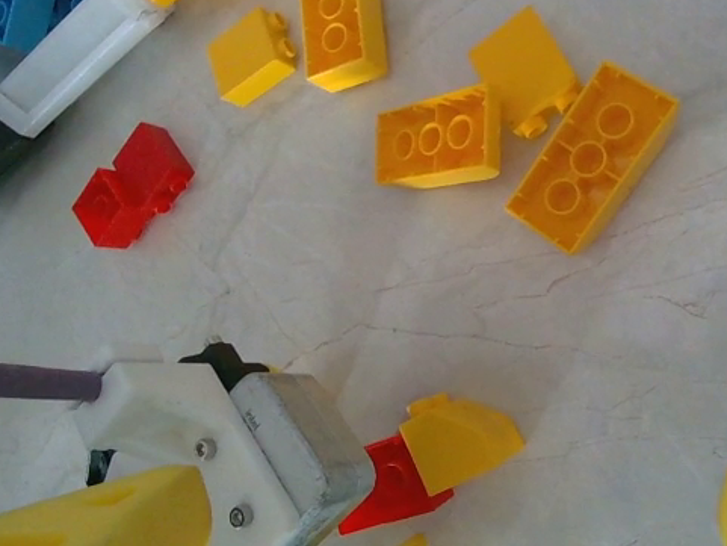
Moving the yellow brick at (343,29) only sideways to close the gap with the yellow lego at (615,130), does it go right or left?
Right

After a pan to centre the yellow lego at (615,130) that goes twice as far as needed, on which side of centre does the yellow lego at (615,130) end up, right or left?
Left

